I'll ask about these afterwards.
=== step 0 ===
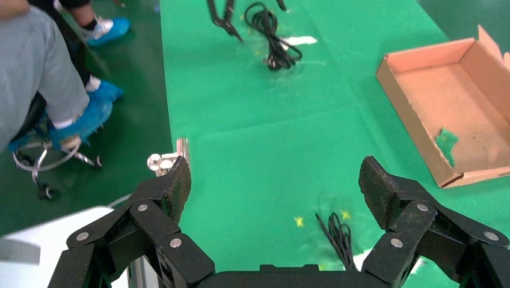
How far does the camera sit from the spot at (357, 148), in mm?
430
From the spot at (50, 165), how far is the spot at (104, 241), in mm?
1330
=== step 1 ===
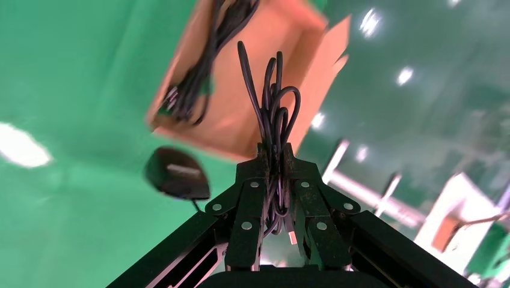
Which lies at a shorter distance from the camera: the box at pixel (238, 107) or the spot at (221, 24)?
spot at (221, 24)
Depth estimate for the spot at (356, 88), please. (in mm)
577
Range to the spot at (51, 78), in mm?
286
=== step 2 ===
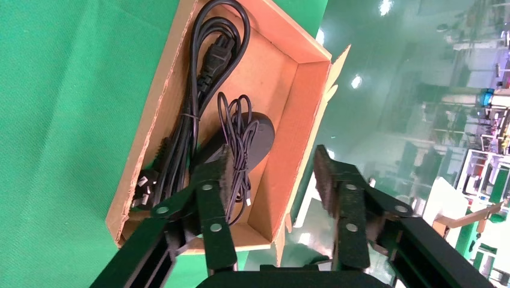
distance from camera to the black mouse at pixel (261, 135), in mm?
303
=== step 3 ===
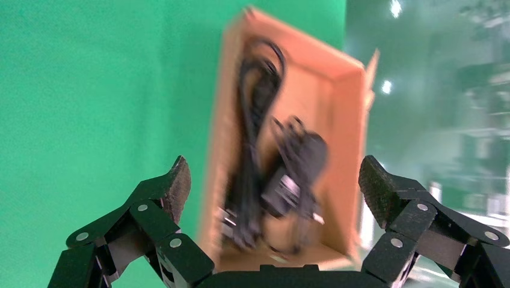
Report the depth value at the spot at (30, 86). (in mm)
192
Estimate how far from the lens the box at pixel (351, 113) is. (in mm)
375
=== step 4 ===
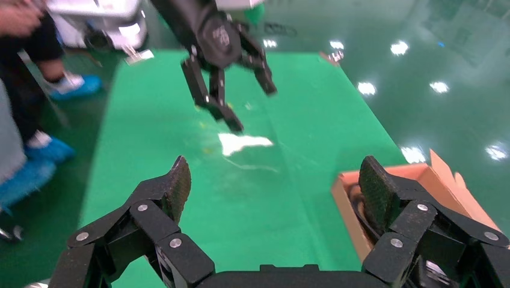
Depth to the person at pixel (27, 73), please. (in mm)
1316
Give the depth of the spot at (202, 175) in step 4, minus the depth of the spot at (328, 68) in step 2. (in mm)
125
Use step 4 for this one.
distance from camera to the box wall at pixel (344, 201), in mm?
431
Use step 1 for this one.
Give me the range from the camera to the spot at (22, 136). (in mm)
288
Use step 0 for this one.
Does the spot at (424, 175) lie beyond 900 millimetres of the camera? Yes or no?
no
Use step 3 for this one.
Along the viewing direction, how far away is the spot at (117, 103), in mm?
225
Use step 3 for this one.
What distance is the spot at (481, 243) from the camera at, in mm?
82
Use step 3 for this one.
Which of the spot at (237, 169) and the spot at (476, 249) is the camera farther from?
spot at (237, 169)
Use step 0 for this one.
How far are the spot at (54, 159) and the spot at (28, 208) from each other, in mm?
219
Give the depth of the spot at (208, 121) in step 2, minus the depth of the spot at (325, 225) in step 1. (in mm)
198
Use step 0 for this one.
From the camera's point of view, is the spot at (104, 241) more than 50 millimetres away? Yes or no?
yes
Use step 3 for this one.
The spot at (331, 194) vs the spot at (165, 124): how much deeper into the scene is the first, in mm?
129
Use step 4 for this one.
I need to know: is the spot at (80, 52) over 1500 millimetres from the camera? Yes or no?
yes
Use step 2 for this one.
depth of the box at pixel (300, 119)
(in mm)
347
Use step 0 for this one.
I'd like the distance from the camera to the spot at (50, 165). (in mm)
1119
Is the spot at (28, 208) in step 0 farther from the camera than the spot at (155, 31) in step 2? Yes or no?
yes
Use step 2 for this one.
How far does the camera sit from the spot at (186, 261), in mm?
299
